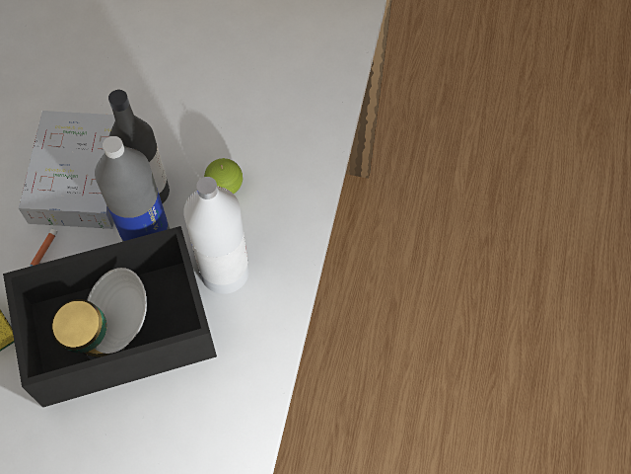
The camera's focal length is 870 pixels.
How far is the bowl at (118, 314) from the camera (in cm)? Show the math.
Actual size ≈ 13.5 cm
Edges: (112, 270), (124, 347)
Apparent size = √((124 - 112)² + (347 - 270)²) = 78 px
Distance = focal length · actual size / apparent size = 870 · 13.5 / 78 = 150.6 cm
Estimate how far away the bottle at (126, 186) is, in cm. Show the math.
Actual size ≈ 8.4 cm
Edges: (103, 194), (153, 178)
Apparent size = √((153 - 103)² + (194 - 178)²) = 52 px
Distance = focal length · actual size / apparent size = 870 · 8.4 / 52 = 140.5 cm
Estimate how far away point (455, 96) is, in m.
2.653
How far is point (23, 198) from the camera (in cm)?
155.2
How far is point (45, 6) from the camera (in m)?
1.827
